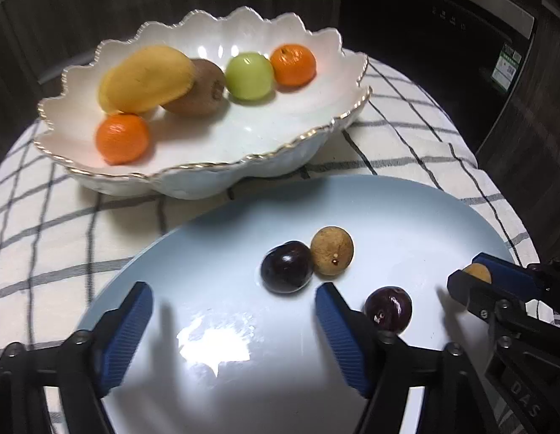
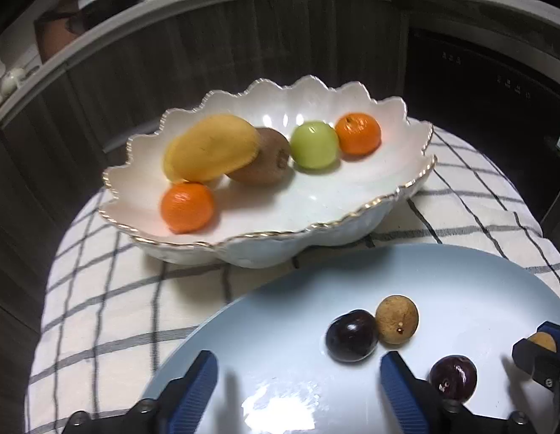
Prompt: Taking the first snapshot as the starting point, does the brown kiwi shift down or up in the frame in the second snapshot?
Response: down

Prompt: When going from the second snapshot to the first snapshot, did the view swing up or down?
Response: down

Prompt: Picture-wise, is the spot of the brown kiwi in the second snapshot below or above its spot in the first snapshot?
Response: below

